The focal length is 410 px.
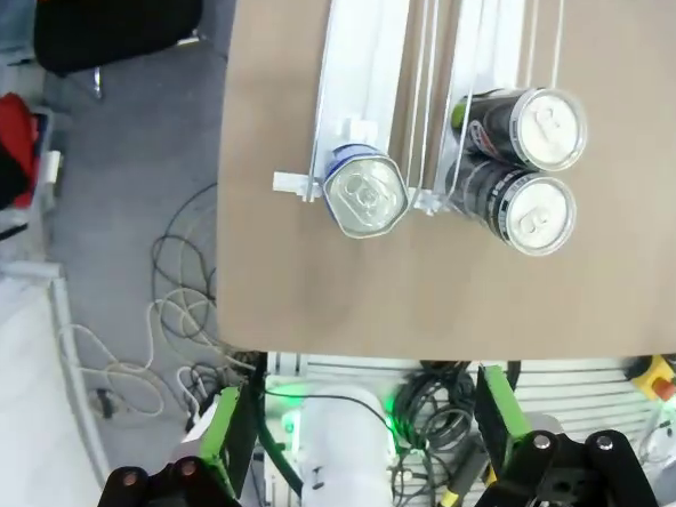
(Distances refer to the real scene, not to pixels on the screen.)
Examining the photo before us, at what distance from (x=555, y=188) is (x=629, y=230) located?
271 millimetres

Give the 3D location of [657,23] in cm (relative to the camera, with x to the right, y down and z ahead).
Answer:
(38.5, -28.1, 33.6)

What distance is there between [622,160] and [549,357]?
0.259 metres

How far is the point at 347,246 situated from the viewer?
0.408m

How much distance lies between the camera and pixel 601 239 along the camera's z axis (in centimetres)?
41.9

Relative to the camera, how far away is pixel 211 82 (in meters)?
1.194

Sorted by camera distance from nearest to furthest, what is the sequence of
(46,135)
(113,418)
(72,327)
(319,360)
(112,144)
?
(319,360) → (46,135) → (112,144) → (72,327) → (113,418)

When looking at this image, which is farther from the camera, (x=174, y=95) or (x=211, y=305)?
(x=211, y=305)

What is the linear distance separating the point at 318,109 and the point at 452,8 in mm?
165

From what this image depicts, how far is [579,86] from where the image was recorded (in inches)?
14.32

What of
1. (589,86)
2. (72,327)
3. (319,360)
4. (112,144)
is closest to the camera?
(589,86)

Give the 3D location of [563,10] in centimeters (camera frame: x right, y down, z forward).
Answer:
(23.6, -25.7, 33.8)

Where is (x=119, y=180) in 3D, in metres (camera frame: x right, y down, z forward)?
(-0.741, -0.246, 1.259)

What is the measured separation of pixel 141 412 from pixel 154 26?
1.443m

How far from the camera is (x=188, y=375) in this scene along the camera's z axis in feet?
4.766

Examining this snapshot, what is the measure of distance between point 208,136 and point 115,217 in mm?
436

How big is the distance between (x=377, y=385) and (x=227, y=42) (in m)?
1.103

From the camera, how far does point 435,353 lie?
45.3 cm

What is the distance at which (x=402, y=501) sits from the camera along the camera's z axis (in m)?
0.665

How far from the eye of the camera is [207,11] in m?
1.121

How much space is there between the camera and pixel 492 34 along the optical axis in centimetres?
34.3

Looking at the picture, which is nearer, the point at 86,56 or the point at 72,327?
the point at 86,56
